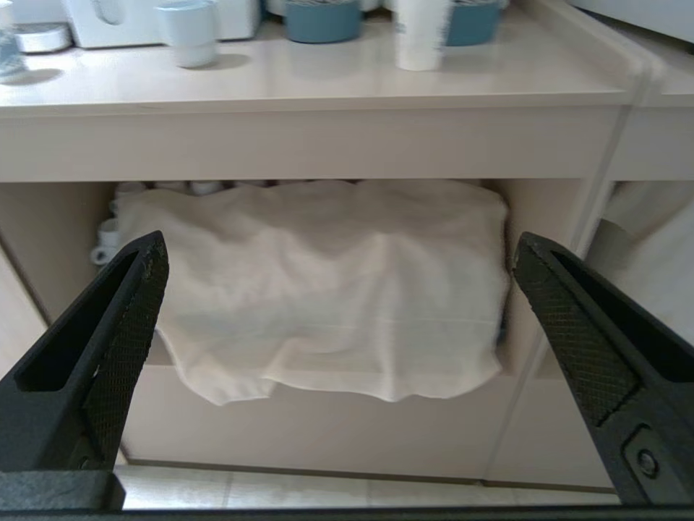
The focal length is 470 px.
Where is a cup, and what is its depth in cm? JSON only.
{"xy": [189, 24], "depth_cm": 59.7}
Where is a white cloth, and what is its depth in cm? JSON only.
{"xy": [340, 281], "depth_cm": 80.3}
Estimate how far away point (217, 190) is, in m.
0.951
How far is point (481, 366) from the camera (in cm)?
80.4
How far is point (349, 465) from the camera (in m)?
1.033
